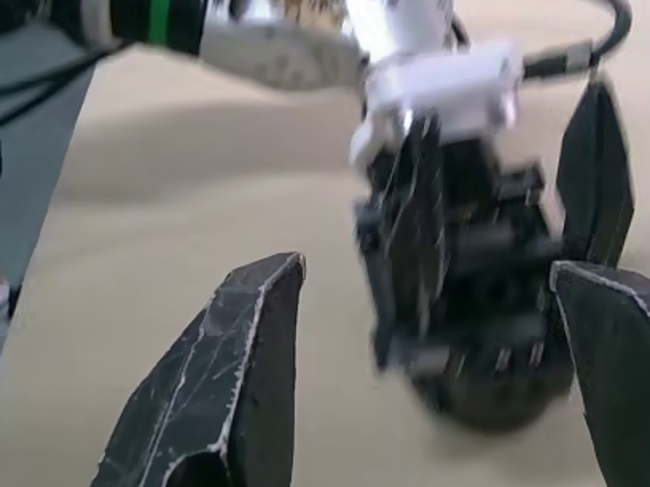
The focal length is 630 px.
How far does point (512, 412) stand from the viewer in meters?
0.20

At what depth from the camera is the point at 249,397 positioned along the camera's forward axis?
6.7cm

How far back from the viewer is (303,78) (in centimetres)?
29.1

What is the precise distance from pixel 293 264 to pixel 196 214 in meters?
0.23

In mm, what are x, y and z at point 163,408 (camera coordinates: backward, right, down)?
(-66, -16, 16)

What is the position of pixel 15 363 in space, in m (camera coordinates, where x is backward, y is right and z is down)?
(-0.266, -0.123, 0.048)

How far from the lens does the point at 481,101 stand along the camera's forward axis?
18.3 centimetres

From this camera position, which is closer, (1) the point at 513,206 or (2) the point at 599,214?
(2) the point at 599,214

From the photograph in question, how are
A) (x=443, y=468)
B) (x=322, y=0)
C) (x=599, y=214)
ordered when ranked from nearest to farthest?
1. (x=599, y=214)
2. (x=443, y=468)
3. (x=322, y=0)

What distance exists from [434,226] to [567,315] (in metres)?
0.08

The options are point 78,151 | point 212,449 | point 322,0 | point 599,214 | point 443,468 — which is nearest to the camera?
point 212,449

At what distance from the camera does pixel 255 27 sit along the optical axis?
27.2 centimetres

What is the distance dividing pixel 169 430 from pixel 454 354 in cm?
13.2

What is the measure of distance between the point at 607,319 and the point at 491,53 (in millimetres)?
125

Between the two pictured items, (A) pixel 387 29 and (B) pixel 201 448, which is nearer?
(B) pixel 201 448

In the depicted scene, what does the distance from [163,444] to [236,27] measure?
241mm

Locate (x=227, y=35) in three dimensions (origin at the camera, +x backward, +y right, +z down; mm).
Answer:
(-277, -43, -92)

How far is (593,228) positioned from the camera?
0.17 m

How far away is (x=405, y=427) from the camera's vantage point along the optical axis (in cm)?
22.7

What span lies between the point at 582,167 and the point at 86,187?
10.07 inches

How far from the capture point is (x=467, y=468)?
8.48 inches

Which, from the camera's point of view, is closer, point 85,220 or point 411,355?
point 411,355

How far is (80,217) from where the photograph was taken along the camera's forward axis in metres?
0.32
